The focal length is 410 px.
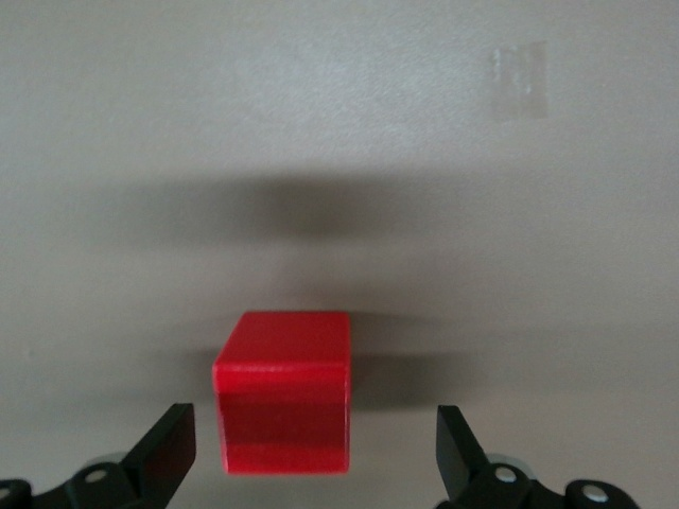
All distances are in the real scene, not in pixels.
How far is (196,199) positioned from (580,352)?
188 millimetres

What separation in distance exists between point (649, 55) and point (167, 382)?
0.812ft

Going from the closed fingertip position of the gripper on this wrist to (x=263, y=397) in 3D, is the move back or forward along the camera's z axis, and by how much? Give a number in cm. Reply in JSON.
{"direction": "back", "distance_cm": 2.4}

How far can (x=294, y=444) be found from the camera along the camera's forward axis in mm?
145

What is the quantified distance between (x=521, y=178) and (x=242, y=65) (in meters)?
0.12

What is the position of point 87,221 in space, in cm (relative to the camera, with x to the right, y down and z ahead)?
(-10.8, -1.6, 17.3)

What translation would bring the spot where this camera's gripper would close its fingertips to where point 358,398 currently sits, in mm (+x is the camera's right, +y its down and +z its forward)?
(18, 5, 34)

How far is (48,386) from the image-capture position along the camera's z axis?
0.641 feet

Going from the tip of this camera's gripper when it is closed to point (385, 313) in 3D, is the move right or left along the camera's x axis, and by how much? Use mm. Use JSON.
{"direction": "right", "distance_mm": 30}

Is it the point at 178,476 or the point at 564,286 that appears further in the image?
the point at 564,286

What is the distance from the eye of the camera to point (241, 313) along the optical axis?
186 mm

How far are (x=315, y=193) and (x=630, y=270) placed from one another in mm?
144

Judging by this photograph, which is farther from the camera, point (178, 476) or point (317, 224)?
point (317, 224)

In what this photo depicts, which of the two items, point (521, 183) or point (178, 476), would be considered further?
point (521, 183)

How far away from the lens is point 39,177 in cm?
16.8

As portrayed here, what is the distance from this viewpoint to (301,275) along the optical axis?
0.18 m

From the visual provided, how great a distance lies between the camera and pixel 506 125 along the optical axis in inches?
6.47

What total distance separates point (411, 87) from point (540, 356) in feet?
0.45

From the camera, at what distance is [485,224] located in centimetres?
17.5

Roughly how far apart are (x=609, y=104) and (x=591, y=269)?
0.07 meters

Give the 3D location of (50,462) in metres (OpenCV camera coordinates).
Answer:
(-0.149, 0.104, 0.208)

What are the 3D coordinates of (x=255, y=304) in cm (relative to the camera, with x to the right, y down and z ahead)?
(-3.9, 2.1, 18.5)

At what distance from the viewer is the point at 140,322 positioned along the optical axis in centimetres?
18.7

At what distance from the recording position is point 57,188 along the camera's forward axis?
0.17 metres

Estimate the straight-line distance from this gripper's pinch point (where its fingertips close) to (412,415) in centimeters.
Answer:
6.0
